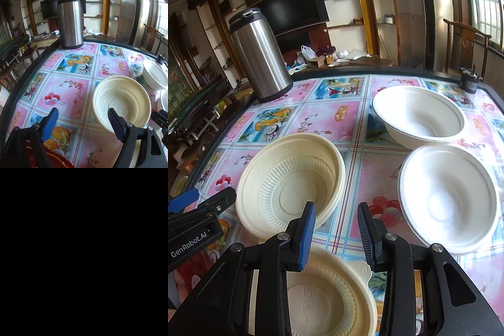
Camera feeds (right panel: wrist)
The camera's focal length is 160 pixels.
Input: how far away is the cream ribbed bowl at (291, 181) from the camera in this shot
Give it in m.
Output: roughly 0.228 m
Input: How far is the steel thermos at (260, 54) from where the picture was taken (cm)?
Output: roughly 31.7 cm
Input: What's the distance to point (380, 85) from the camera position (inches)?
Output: roughly 13.9 in
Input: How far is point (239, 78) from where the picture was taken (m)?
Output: roughly 2.164 m
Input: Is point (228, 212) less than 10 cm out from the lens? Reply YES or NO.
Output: NO
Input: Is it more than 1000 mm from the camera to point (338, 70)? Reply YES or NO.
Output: NO
